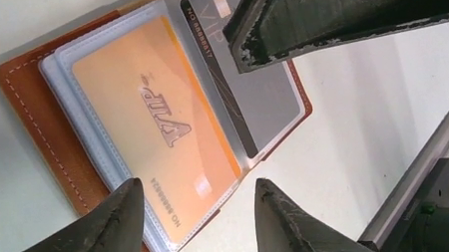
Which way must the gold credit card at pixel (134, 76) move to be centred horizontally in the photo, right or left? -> right
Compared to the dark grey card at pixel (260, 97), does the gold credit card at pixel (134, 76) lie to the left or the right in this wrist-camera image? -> left
